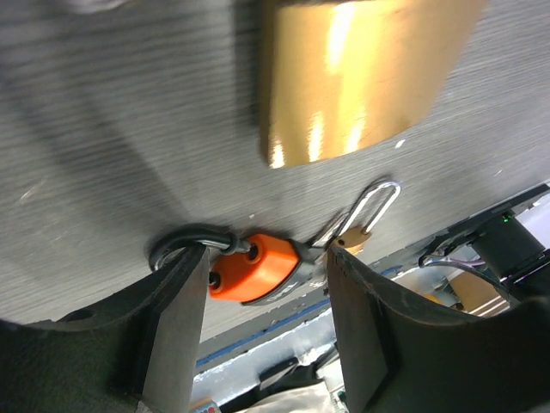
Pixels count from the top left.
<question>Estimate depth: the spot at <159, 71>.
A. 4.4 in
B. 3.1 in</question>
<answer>B</answer>
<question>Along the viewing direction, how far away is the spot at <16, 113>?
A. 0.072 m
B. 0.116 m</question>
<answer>A</answer>
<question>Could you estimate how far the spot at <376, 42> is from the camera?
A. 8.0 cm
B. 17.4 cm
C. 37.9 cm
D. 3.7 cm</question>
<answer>A</answer>
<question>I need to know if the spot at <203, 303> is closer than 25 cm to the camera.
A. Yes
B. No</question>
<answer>A</answer>
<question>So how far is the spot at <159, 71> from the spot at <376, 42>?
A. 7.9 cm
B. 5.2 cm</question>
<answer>B</answer>
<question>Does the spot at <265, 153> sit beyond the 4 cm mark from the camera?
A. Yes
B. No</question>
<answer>A</answer>
